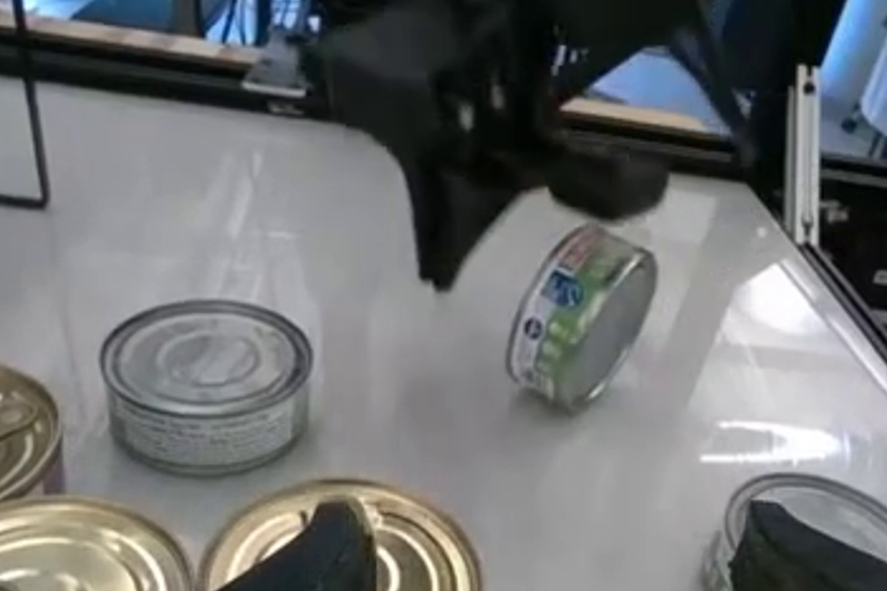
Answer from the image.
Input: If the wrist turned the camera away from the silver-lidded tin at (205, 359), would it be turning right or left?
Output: right
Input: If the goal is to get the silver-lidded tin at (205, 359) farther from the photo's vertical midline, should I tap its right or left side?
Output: right
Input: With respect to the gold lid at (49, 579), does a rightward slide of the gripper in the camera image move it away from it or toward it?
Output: away from it
